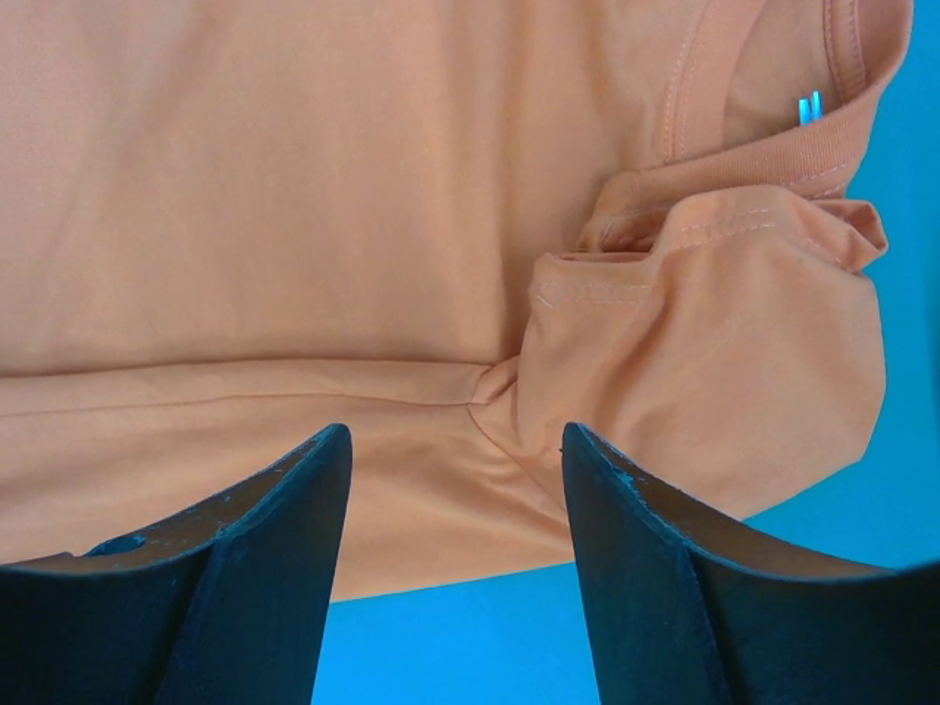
If the sleeve @ (718,367) were pushed farther away from the gripper in the camera view, which side of the gripper would it end up on, right or left? right
Sliding the sleeve @ (718,367) straight sideways out of the frame, which way is the shorter trip, left or right? right
